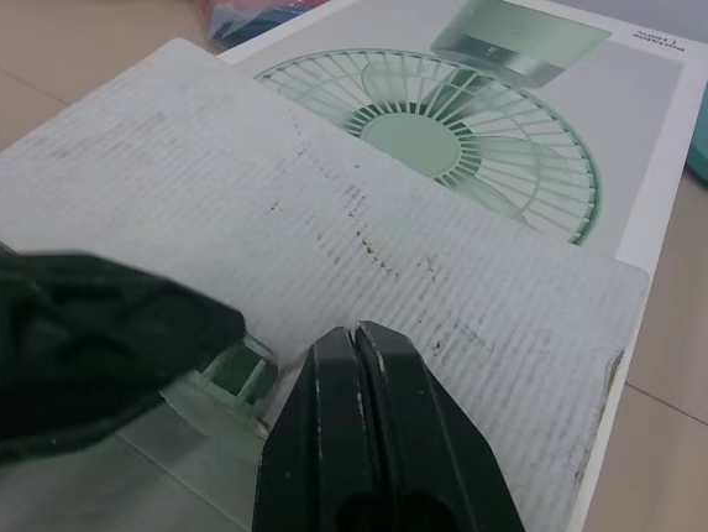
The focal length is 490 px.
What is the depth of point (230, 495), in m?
0.16
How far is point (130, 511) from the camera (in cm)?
15.5
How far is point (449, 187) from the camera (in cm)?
13.6
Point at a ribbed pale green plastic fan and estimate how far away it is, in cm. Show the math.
Pixel: (470, 130)
Edges: (319, 53), (598, 197)
Span in the image = sqrt((598 - 319)^2 + (197 - 53)^2) = 314 px
Actual span: about 10.4 cm
Distance = focal length * actual span / span in the image = 490 * 10.4 / 314 = 16.2 cm
